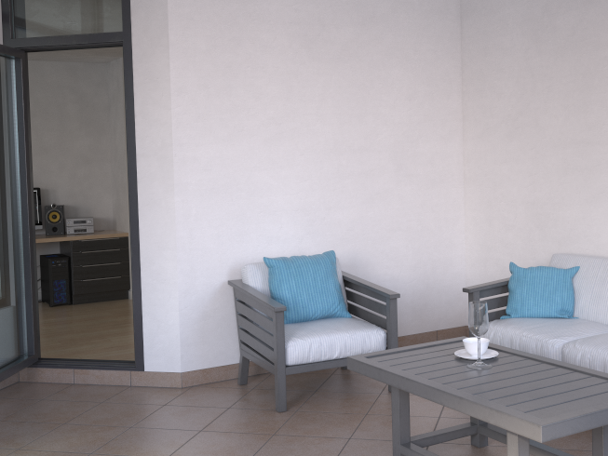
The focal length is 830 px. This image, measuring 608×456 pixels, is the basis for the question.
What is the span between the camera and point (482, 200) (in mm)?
6048

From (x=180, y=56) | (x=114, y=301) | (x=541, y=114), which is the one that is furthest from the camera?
(x=114, y=301)

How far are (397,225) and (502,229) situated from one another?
2.49 ft

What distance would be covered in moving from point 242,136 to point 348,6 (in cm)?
122

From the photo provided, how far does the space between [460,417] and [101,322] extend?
4.60 meters

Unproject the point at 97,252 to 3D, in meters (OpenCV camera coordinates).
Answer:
(-2.26, 0.27, 9.22)

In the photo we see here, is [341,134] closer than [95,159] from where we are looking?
Yes

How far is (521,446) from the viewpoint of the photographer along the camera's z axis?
9.99 ft

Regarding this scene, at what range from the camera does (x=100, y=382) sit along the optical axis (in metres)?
5.40

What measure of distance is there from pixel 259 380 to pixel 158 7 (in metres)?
2.42

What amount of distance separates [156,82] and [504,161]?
247 centimetres

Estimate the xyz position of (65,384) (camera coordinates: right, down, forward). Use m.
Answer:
(-1.53, 1.00, 5.44)

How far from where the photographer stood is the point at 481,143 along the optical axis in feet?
19.7

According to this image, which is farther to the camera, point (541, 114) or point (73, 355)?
point (73, 355)

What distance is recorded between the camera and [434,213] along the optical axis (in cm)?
611

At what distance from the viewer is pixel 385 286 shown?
5.93 m

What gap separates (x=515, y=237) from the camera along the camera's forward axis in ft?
18.9

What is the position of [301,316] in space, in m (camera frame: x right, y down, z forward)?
(-0.01, 0.54, 5.01)

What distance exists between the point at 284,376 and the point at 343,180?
162 cm

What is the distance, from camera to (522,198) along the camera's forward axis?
568 cm

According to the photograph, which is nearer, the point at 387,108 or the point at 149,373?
the point at 149,373

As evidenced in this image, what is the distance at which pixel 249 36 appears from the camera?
5.32 meters

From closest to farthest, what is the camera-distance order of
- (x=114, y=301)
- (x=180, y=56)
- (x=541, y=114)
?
(x=180, y=56) → (x=541, y=114) → (x=114, y=301)
